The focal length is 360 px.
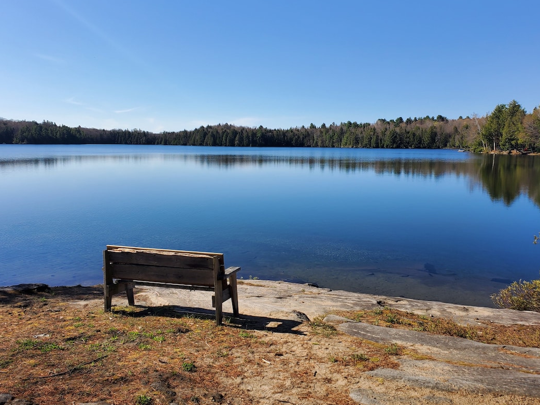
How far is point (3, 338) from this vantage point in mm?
5414

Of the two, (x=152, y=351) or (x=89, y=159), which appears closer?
(x=152, y=351)

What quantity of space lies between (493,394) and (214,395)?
3.04 metres

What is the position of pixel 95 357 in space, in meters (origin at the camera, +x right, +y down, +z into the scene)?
(-2.40, 2.12, 4.94)

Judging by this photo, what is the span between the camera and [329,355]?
5.28m

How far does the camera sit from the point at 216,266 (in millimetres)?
6256

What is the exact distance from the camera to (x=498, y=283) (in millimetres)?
12461

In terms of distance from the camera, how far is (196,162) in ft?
218

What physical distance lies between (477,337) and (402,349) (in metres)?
1.82

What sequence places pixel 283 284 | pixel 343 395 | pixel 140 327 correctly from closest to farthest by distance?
pixel 343 395
pixel 140 327
pixel 283 284

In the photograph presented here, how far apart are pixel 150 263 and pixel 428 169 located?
5566 cm

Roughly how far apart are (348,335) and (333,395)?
6.51 feet

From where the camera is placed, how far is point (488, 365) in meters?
4.86

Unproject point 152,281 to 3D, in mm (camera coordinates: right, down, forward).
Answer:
(-2170, 1467, 6645)

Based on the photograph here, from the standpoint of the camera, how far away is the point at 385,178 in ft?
141

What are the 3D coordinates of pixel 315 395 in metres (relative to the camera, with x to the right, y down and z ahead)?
(0.51, 2.20, 4.19)

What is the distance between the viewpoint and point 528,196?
30131 millimetres

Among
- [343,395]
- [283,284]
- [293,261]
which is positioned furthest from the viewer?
[293,261]

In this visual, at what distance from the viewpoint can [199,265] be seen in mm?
6314

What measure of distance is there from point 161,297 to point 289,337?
362 centimetres

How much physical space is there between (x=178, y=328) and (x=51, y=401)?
2.54 meters

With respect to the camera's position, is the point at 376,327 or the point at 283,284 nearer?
the point at 376,327

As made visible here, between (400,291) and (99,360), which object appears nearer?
(99,360)
